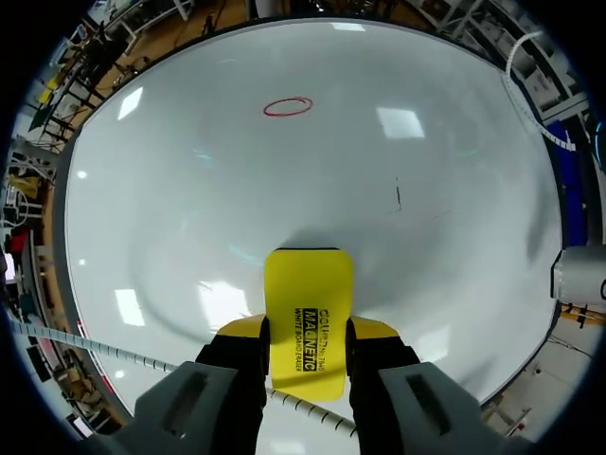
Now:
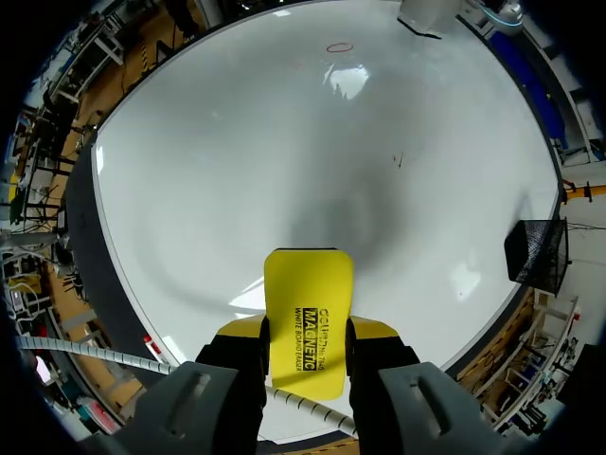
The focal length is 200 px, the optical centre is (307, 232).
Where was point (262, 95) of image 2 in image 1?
[161, 175]
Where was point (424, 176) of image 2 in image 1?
hidden
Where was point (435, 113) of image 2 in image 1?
[385, 263]
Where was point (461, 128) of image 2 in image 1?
[424, 291]
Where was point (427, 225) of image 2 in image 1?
hidden
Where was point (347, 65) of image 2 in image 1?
[274, 147]
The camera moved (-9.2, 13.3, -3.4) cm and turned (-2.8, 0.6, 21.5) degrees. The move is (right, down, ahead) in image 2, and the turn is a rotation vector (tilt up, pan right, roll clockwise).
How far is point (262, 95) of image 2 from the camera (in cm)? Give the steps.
Same point in image 1: (161, 175)
Lens distortion: too large to triangulate
Depth: about 16.4 cm
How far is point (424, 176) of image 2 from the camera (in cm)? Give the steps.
Same point in image 1: hidden, so can't triangulate
Depth: about 16.9 cm
